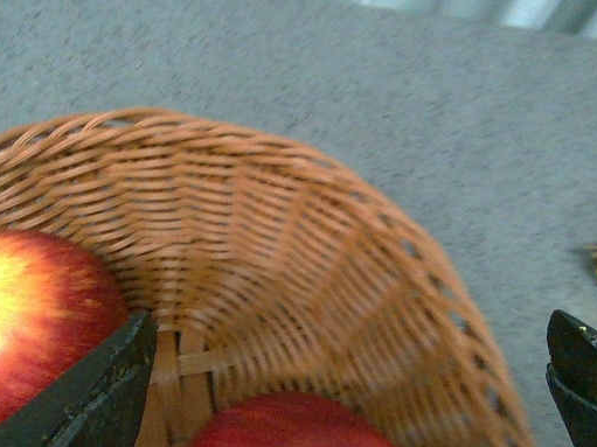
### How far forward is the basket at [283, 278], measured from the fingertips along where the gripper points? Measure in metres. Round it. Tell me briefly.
Approx. 0.09 m.

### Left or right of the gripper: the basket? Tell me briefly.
It's left for the basket.

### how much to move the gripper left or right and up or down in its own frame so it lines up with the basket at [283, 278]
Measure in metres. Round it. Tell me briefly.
Shift 0.02 m left and 0.06 m down.

